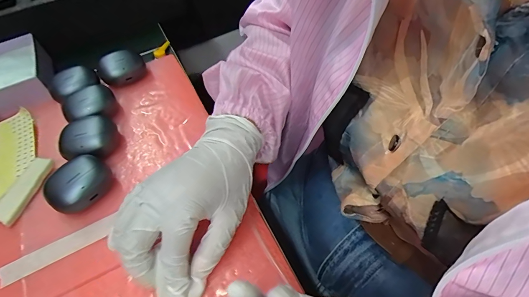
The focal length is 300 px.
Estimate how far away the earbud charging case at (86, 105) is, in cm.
34.8
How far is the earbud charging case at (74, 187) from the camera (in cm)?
28.5
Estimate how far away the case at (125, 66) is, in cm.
38.7
